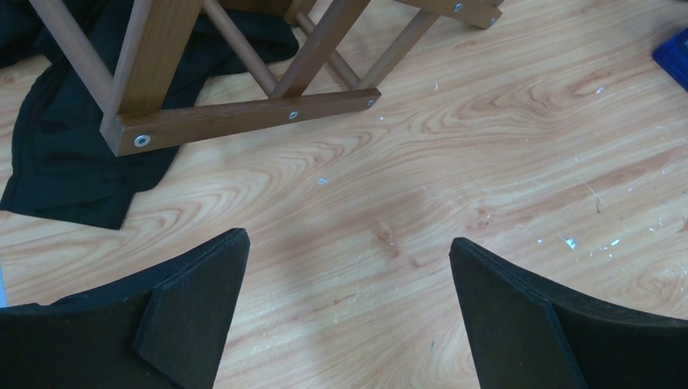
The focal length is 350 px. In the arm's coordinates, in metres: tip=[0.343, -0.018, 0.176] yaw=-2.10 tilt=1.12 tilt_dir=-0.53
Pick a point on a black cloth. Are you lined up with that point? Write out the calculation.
Black cloth: pixel (75, 184)
Where the gripper would land if lowered vertically: (350, 265)
Error right in the image ≈ -0.241 m
Error up in the image ≈ 0.063 m
Image right, in the arm's axes = (cos(yaw), sin(yaw)) = (cos(-2.10), sin(-2.10)) = (-0.505, -0.863)
Image up, in the arm's axes = (-sin(yaw), cos(yaw)) = (0.863, -0.505)
Move = error right * image right + error up * image up = -0.241 * (-0.505, -0.863) + 0.063 * (0.863, -0.505) = (0.176, 0.176) m
Goal = tip + move = (0.343, -0.018) + (0.176, 0.176) = (0.519, 0.158) m
Length of the move = sqrt(0.176^2 + 0.176^2) = 0.249 m
Lined up (within 0.02 m)? 0.249 >= 0.02, so no
